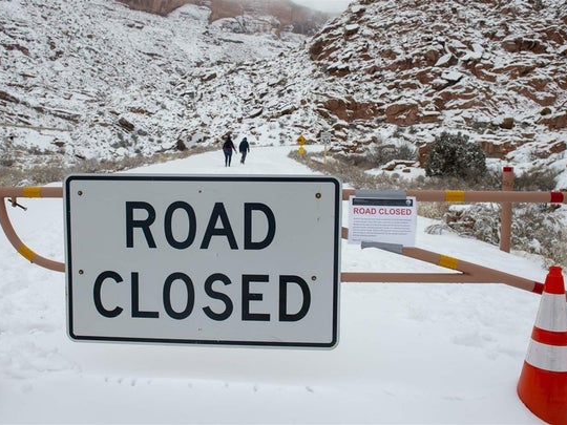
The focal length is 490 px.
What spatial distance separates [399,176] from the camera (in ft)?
68.1

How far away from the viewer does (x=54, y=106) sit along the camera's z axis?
51929 millimetres

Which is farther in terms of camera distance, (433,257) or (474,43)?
(474,43)

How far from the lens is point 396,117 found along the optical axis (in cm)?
4085

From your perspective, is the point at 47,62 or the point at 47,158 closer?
the point at 47,158

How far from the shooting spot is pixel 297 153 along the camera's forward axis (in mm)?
28971

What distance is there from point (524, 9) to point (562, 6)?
121 inches

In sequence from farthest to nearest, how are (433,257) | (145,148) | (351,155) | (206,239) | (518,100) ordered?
(145,148) → (518,100) → (351,155) → (433,257) → (206,239)

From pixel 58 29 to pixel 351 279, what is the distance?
75195 mm

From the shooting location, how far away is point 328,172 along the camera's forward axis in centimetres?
1879

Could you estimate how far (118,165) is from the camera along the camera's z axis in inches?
980

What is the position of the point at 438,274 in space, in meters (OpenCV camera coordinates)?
(0.97, 0.39, 3.16)

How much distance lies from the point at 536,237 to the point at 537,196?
20.3 ft

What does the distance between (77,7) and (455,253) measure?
86030 millimetres

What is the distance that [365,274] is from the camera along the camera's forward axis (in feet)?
10.4

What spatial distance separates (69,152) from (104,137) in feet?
28.6

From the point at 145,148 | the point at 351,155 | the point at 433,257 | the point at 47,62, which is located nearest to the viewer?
the point at 433,257

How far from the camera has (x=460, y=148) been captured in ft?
66.7

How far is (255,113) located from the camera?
162 ft

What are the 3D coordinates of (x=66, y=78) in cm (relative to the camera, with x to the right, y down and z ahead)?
(-2660, -1648, 5908)

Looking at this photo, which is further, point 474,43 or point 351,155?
point 474,43

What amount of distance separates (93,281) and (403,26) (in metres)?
52.6

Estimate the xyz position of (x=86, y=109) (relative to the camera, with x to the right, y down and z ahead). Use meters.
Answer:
(-22.05, -11.52, 54.06)
